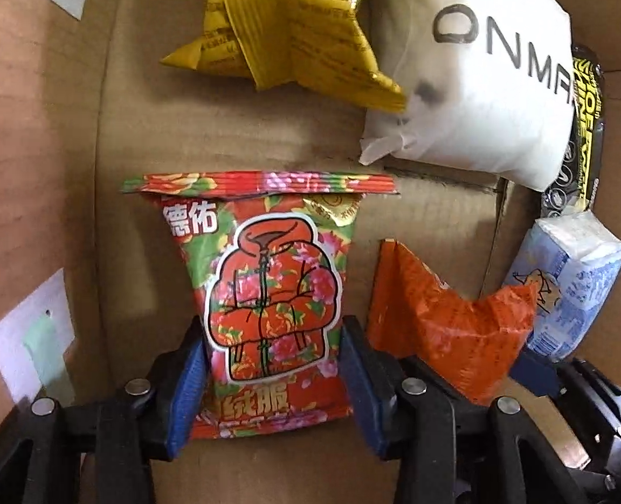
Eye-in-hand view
(1) i need the depth for the point at (425, 389)
I need it in centimetres.
Solution: 7.7 centimeters.
(2) i need the depth for the point at (229, 152)
I need it in centimetres.
Solution: 10.4 centimeters.
(3) i need the depth for the point at (540, 291)
I need it in centimetres.
Solution: 14.3 centimeters.
(4) i need the depth for the point at (29, 81)
I need it in centimetres.
Solution: 5.1 centimeters.
(5) i need the depth for the point at (29, 350)
I need it in centimetres.
Solution: 6.4 centimeters.
(6) i need the depth for the point at (477, 207)
I need it in centimetres.
Solution: 14.0 centimeters.
(7) Is the point at (435, 315) nearer than 6 centimeters to the camera or not? True or false?
Solution: False.
